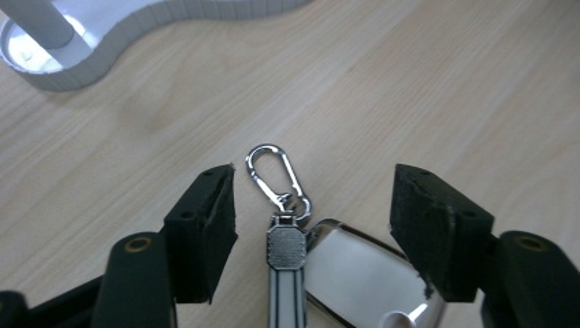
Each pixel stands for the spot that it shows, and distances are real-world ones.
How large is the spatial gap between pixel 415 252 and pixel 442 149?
9.9cm

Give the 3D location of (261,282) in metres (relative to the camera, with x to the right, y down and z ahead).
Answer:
(-0.013, 0.055, 0.139)

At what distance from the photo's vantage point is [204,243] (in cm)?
7.2

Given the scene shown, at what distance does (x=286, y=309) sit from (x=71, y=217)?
0.12m

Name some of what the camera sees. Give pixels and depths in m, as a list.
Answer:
- shiny chrome key fob (356, 272): 0.131 m

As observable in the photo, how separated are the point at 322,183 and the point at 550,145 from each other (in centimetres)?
13.4

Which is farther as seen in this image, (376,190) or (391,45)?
(391,45)

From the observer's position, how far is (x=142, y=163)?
0.515 feet

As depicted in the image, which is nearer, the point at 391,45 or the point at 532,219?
the point at 532,219

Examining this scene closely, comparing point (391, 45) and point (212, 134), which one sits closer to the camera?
point (212, 134)

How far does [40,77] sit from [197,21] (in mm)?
93

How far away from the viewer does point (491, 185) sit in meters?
0.16

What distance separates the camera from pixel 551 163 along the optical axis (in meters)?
0.16

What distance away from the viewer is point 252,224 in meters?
0.15

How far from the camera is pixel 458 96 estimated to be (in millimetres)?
177

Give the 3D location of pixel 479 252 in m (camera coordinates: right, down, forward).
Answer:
(0.044, 0.021, 0.069)

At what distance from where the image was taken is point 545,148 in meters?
0.17

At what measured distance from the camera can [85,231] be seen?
14.4 cm
